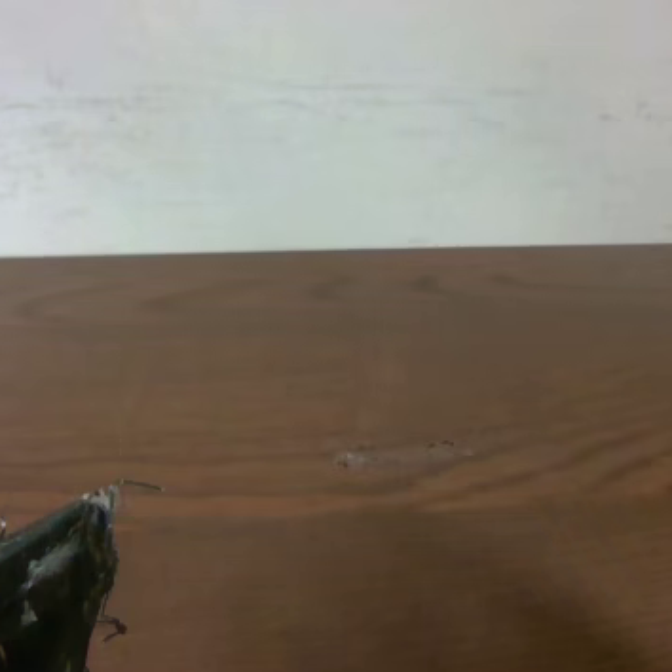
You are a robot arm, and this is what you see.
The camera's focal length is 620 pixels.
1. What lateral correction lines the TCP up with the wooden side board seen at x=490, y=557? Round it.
right: 0.04 metres
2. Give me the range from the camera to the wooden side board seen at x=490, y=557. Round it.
about 0.30 metres
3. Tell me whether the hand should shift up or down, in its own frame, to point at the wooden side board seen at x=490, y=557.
down
